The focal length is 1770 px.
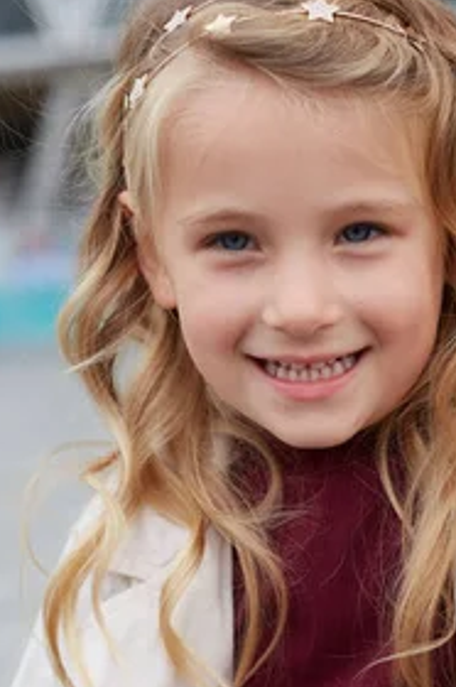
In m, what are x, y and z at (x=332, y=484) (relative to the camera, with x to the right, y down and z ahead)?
(0.12, 0.17, 2.08)

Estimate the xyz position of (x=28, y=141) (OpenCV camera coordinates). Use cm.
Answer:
(-29, -30, 262)

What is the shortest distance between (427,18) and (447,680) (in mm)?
773

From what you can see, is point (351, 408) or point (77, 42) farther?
point (77, 42)

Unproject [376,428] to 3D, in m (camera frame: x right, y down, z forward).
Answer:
(0.18, 0.10, 2.10)

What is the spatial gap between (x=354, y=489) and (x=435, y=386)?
0.15 meters

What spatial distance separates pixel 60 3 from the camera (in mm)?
28324

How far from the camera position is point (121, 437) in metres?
2.18

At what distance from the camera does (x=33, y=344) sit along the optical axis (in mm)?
16947

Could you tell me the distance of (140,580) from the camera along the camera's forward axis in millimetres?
2070

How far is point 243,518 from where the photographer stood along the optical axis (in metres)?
2.05

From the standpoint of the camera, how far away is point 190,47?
2.03m

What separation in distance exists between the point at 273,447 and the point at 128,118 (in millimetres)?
430

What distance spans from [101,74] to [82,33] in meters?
25.7

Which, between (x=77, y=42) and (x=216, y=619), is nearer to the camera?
(x=216, y=619)

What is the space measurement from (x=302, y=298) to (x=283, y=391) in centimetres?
14

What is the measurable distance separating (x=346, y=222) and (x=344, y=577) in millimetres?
410

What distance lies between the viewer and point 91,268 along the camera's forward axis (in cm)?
227

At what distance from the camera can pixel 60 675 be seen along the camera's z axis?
6.70 feet

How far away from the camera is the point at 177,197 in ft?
6.63
